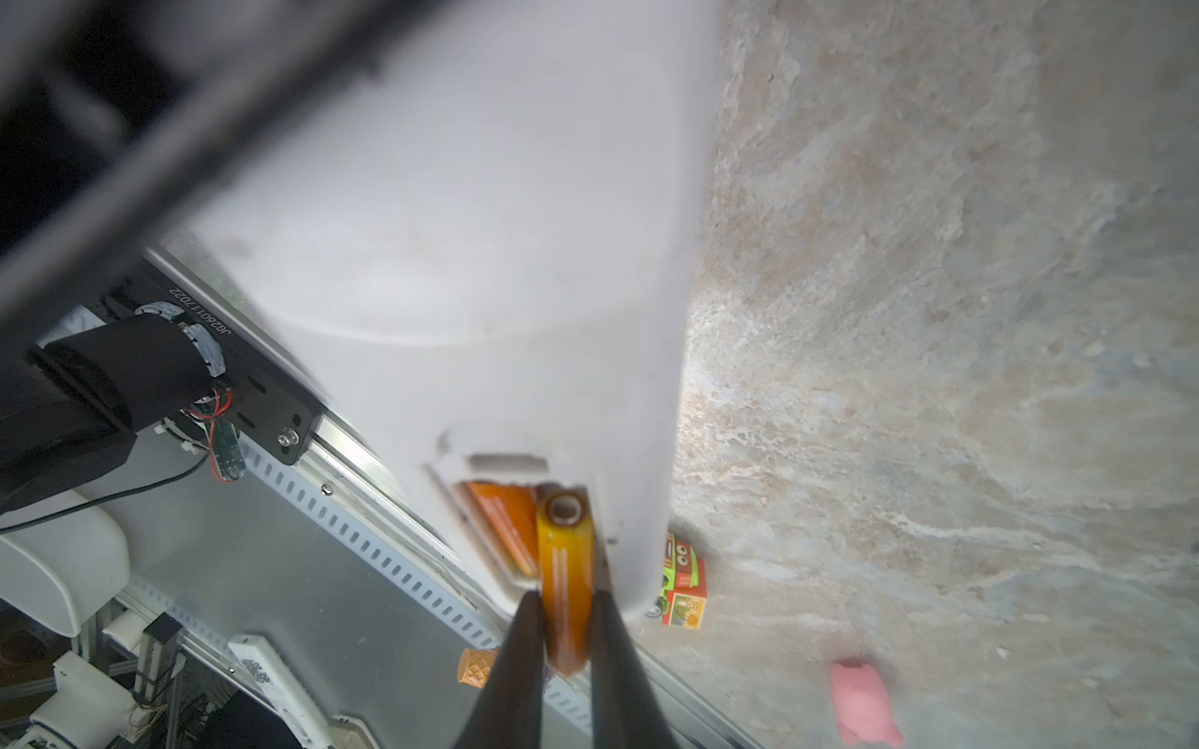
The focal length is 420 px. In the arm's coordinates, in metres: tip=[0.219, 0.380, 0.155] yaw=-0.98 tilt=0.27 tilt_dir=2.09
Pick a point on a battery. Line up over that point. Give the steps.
Battery: at (576, 550)
Going straight down, the gripper lands at: (636, 357)
Error right in the picture ≈ 0.005 m (measured parallel to the ground, though from here the point appears left of the landing spot)
Error up in the picture ≈ 0.028 m (measured parallel to the ground, though from here the point appears below the landing spot)
Picture right, in the arm's axes = (cos(yaw), sin(yaw)) = (cos(-0.98), sin(-0.98)) = (0.557, -0.830)
Picture up, in the arm's axes = (-sin(yaw), cos(yaw)) = (0.830, 0.557)
Move = error right * picture right + error up * picture up = 0.005 * (0.557, -0.830) + 0.028 * (0.830, 0.557) = (0.026, 0.011) m
Goal = tip + move = (0.219, 0.380) + (0.026, 0.011) = (0.245, 0.391) m
Distance to move = sqrt(0.026^2 + 0.011^2) = 0.028 m
Lined up before the move (within 0.02 m)? 0.028 >= 0.02, so no
